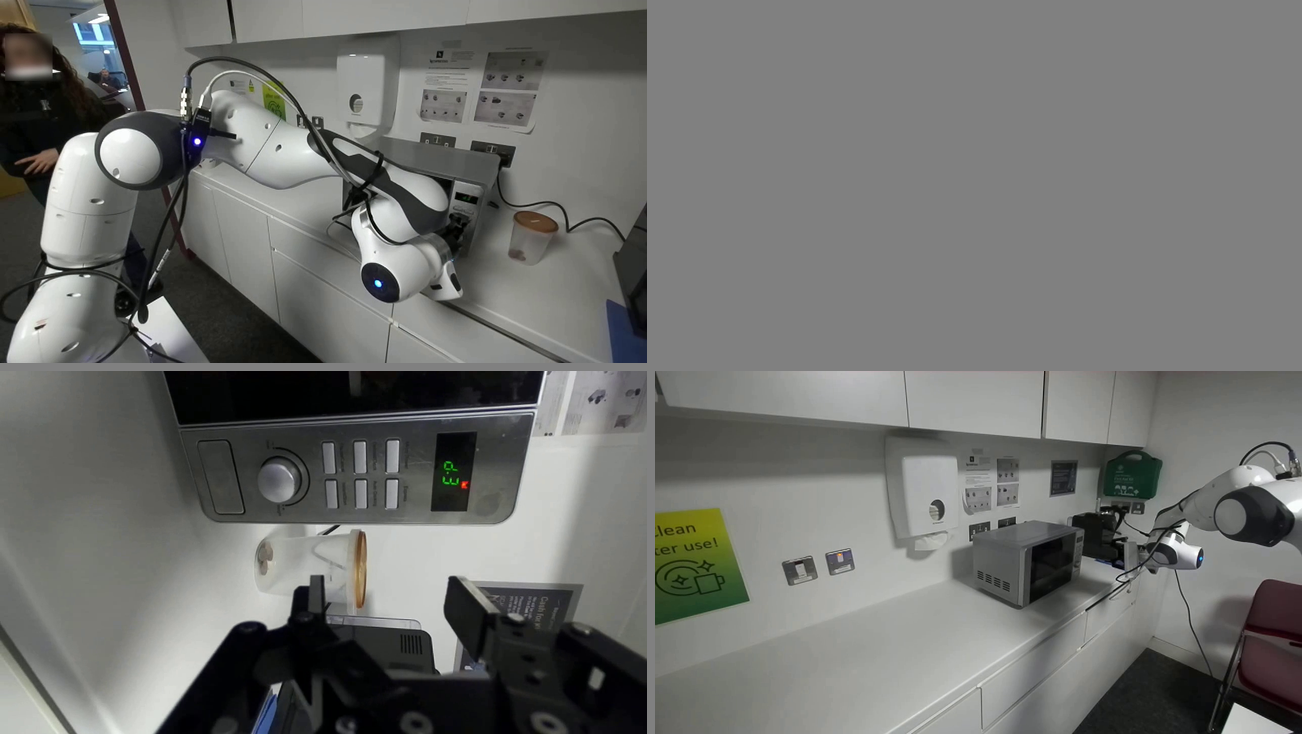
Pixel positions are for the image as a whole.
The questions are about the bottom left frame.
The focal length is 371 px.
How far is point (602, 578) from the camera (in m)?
0.780
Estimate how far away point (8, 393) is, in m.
0.183
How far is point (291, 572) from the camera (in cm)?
46.8
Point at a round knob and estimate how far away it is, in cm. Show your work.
Position in the image: (279, 479)
Edge pixels: (262, 495), (295, 465)
Span in pixels = √((295 − 262)² + (495 − 465)²) = 45 px
Physical span ≈ 3.3 cm
Distance from the camera = focal length × physical span / span in pixels = 371 × 3.3 / 45 = 27.2 cm
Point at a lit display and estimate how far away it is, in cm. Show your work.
Position in the image: (452, 472)
Edge pixels: (450, 511), (457, 432)
Span in pixels = √((457 − 450)² + (511 − 432)²) = 79 px
Physical span ≈ 5.3 cm
Distance from the camera = focal length × physical span / span in pixels = 371 × 5.3 / 79 = 24.9 cm
